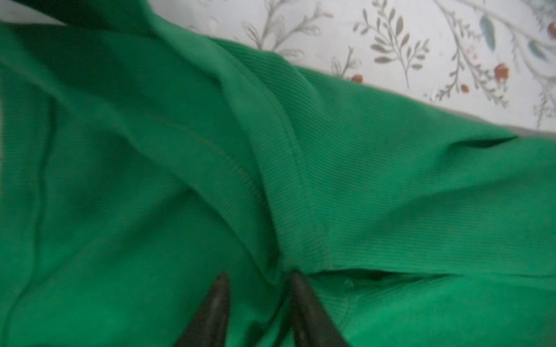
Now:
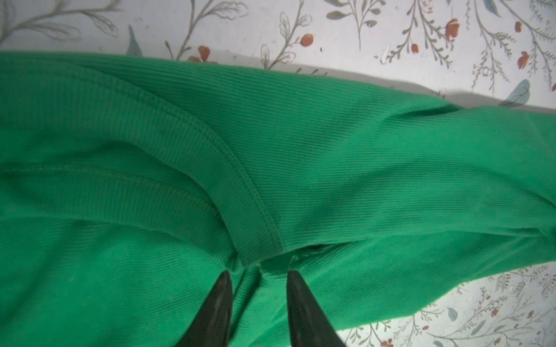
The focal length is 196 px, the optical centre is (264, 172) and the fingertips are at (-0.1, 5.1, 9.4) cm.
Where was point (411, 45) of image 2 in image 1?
[460, 86]
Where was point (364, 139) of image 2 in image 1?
[428, 160]
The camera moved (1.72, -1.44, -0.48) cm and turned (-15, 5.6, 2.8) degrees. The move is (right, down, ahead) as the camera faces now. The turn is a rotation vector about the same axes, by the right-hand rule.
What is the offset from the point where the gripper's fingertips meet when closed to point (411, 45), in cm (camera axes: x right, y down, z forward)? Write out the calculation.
In image 1: (460, 86)
Lens distortion: small
With the camera's turn undone = (460, 86) rotated by (15, -5.6, -2.8) degrees = (447, 17)
Shift in x = 447 − 411 = 36 px
Pixels from centre = 447 − 264 = 183 px
Depth = (focal length × move right − pixels from centre × move ahead) ÷ shift = (196 × 1.72 − 183 × (-0.48)) ÷ 36 = (337.12 − (-87.84)) ÷ 36 = 424.96 ÷ 36 = 11.8 cm
Right of the camera ≈ 9.0 cm
Down from the camera ≈ -7.2 cm
From the fingertips = (right, down, depth) − fingertips = (9.0, -7.2, 11.8) − (-0.1, 5.1, 9.4) = (9.1, -12.3, 2.4) cm
Between the fingers? no
